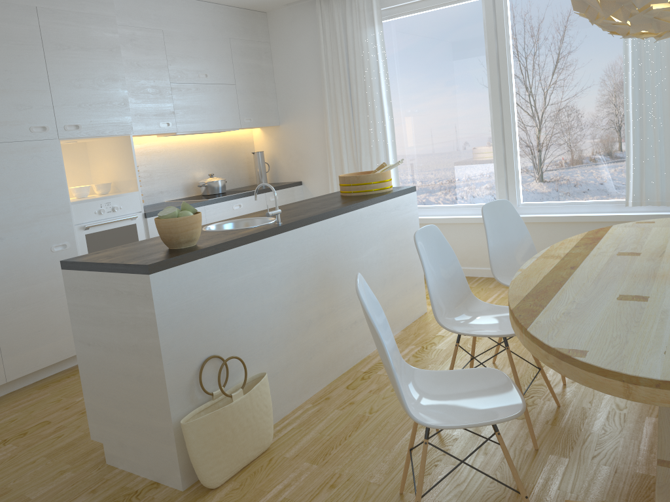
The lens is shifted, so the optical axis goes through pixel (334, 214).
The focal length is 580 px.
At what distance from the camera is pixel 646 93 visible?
4.12 metres

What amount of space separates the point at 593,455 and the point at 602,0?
5.71ft

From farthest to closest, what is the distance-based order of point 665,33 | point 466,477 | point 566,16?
point 566,16
point 466,477
point 665,33

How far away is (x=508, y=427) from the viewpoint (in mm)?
2579

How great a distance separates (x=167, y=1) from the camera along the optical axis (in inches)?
192

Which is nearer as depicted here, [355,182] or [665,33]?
[665,33]

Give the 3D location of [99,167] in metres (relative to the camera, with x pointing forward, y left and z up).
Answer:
(4.60, 1.87, 0.38)

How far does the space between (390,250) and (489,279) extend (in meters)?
1.54

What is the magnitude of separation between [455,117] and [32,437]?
3.94 m

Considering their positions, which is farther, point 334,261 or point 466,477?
point 334,261

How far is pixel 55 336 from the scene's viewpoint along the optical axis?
380 cm

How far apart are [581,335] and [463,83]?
372 centimetres

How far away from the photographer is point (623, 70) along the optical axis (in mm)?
4241

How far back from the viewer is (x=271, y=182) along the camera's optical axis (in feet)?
20.6

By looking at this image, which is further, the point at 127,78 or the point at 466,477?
the point at 127,78

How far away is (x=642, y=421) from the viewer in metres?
2.51

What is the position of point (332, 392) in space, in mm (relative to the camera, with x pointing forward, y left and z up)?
(3128, 12, -963)

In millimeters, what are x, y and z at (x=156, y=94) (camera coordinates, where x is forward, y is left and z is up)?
(4764, 1467, 989)

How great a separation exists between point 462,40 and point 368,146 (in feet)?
4.07

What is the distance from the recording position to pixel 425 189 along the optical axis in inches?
213

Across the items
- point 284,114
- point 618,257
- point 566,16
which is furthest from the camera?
point 284,114

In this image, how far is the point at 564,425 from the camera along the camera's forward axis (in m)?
2.54

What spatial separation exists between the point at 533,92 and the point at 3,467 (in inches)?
171
